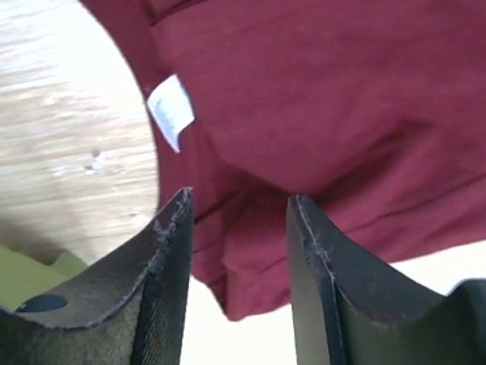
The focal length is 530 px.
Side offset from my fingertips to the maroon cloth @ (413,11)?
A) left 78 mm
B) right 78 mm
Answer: B
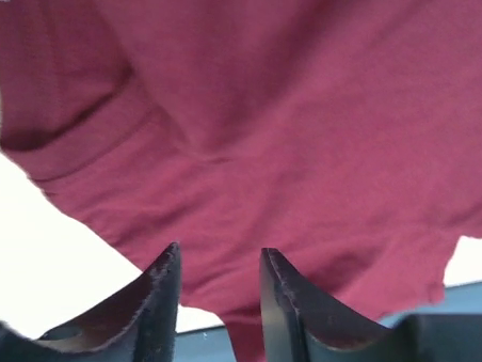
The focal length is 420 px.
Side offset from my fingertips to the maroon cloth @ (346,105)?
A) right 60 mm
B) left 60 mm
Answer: A
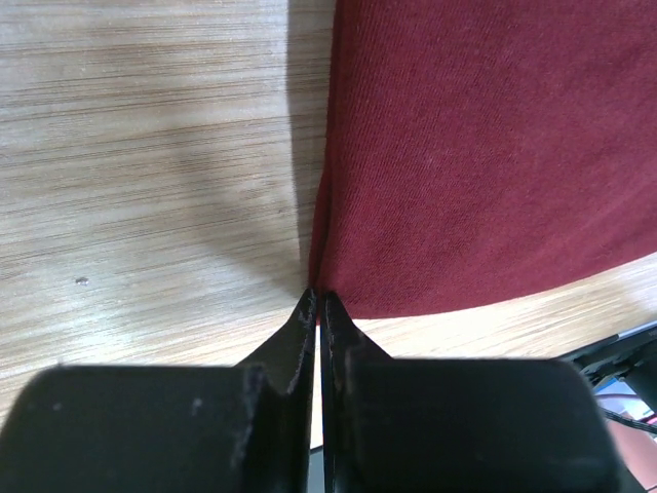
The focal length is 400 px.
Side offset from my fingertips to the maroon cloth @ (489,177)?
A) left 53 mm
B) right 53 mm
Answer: B
